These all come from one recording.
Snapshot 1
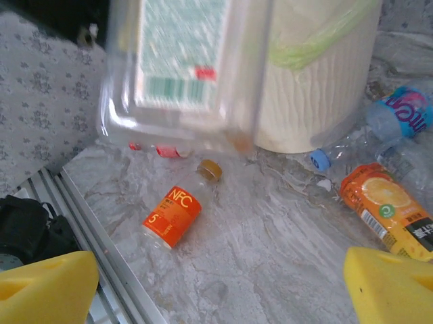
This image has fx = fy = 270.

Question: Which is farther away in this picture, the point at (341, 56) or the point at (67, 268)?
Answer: For the point at (341, 56) versus the point at (67, 268), the deeper object is the point at (341, 56).

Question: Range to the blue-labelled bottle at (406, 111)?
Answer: Seen from the camera, the blue-labelled bottle at (406, 111) lies at a depth of 348 mm.

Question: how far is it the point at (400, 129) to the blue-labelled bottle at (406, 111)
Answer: Straight-line distance, the point at (400, 129) to the blue-labelled bottle at (406, 111): 24 mm.

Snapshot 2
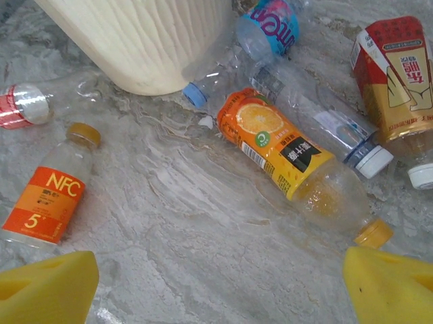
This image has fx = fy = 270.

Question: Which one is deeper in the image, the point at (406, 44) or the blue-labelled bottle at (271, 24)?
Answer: Of the blue-labelled bottle at (271, 24) and the point at (406, 44), the camera is farther from the blue-labelled bottle at (271, 24).

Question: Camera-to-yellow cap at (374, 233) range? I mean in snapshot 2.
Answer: Relative to the camera, the yellow cap at (374, 233) sits at a depth of 223 mm.

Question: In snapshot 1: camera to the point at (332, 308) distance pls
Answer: Seen from the camera, the point at (332, 308) lies at a depth of 296 mm.

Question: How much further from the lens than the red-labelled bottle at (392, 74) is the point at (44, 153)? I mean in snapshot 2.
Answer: Along the optical axis, the point at (44, 153) is offset behind the red-labelled bottle at (392, 74) by 128 mm.

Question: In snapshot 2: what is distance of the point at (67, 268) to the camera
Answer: Looking through the camera, the point at (67, 268) is about 77 mm away.

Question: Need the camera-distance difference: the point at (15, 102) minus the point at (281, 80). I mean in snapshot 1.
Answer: The depth gap between the point at (281, 80) and the farther point at (15, 102) is 253 mm.

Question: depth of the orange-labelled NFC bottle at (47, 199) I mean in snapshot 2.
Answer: The camera sees the orange-labelled NFC bottle at (47, 199) at a depth of 291 mm.

